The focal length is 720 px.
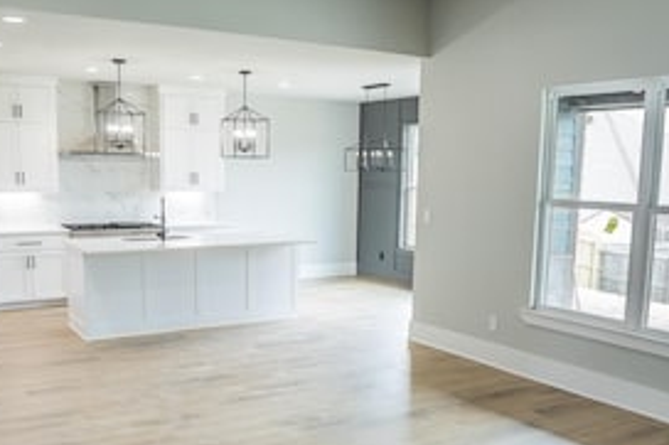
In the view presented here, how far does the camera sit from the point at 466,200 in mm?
6138

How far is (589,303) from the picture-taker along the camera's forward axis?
17.3ft

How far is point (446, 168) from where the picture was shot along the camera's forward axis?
6.35m

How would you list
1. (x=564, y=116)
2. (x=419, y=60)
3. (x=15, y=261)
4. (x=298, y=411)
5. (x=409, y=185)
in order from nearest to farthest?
(x=298, y=411)
(x=564, y=116)
(x=419, y=60)
(x=15, y=261)
(x=409, y=185)

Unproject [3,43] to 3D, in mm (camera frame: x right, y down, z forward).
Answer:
(-2784, -1485, 6123)

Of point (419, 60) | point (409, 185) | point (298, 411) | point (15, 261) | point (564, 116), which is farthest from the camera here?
point (409, 185)

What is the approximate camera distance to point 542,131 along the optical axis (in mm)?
5471

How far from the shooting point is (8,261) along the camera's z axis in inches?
308

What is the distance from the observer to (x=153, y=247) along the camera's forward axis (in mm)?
6675

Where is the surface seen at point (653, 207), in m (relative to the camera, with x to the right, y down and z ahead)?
(2.11, -0.08, 4.87)

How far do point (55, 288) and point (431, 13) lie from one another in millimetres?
5099

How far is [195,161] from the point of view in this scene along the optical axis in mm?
9257

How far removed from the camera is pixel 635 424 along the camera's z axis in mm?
4577

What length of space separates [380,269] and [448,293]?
13.9 feet

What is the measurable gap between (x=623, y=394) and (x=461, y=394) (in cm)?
109

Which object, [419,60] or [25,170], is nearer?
[419,60]

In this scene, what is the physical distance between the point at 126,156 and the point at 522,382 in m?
5.90

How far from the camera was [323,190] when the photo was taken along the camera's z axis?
1068 centimetres

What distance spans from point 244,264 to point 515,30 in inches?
134

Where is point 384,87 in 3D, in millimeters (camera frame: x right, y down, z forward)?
(617, -1649, 9153)

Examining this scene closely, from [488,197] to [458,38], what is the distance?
1369mm

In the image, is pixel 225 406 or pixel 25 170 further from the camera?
pixel 25 170

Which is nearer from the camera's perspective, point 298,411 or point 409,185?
point 298,411
